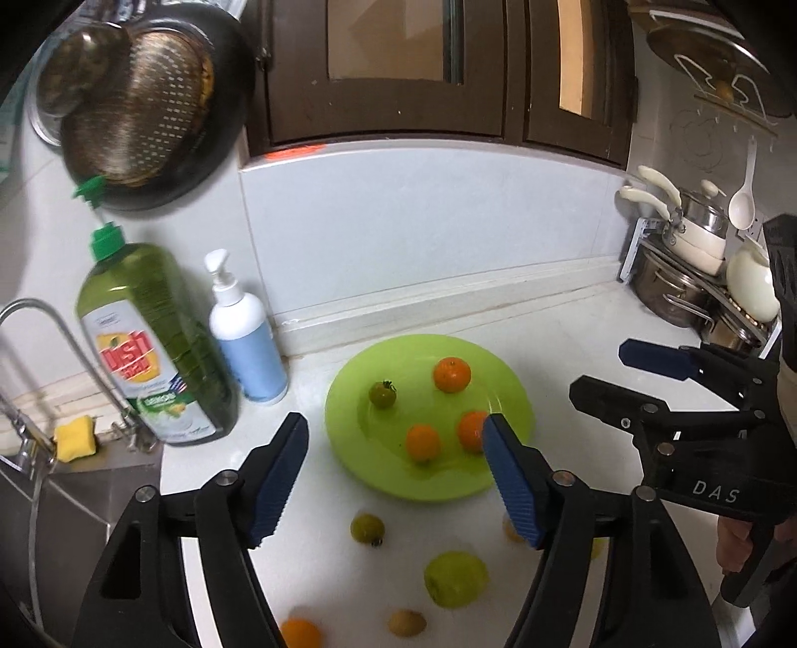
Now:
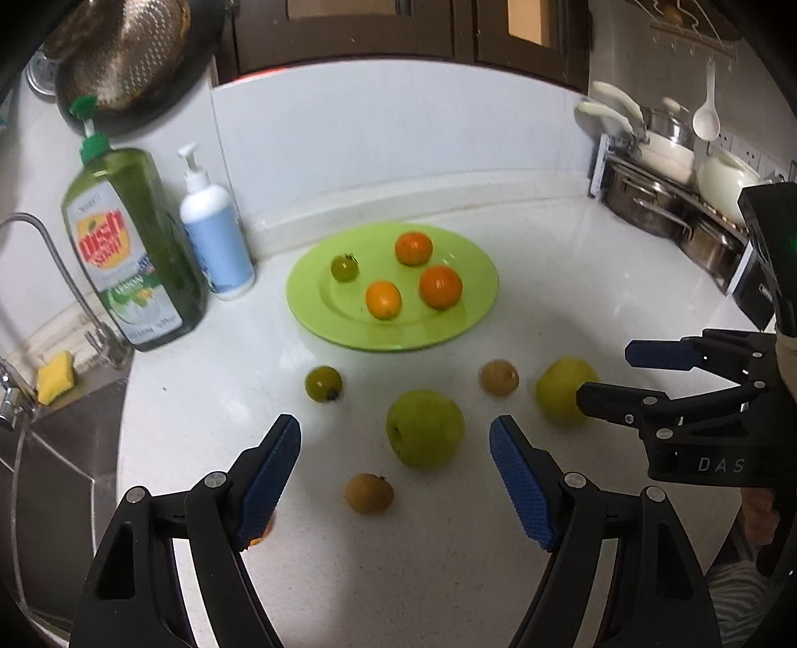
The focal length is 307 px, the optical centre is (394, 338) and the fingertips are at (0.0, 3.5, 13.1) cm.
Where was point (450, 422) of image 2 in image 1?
[478, 576]
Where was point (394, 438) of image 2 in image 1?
[431, 586]
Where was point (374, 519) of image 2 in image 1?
[409, 638]
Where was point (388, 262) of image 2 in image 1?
[426, 387]
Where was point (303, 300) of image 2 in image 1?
[342, 431]
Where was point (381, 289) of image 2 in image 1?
[420, 435]
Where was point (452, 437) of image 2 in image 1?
[479, 585]
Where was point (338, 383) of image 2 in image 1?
[382, 532]
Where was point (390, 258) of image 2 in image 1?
[428, 382]
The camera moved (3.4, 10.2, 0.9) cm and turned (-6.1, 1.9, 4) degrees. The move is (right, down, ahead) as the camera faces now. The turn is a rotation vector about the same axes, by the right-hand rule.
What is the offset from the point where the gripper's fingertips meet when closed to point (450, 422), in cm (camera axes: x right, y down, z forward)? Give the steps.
Same point in image 1: (478, 576)
Lens distortion: too large to triangulate
Estimated depth ≈ 17.0 cm
Right of the camera ≈ 3.2 cm
Down from the camera ≈ 4.9 cm
From the fingertips = (right, down, depth) - fingertips = (3.2, 4.9, 17.0) - (0.0, 3.5, 13.1) = (3.2, 1.4, 3.9) cm
Between the fingers? no
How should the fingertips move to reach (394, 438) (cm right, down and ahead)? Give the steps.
Same point in image 1: (431, 586)
Lens distortion: too large to triangulate
Estimated depth ≈ 17.7 cm
Right of the camera ≈ 0.0 cm
Down from the camera ≈ 6.0 cm
From the fingertips = (right, down, depth) - fingertips = (0.0, 6.0, 17.7) - (0.0, 3.5, 13.1) = (0.0, 2.5, 4.6) cm
Between the fingers? no
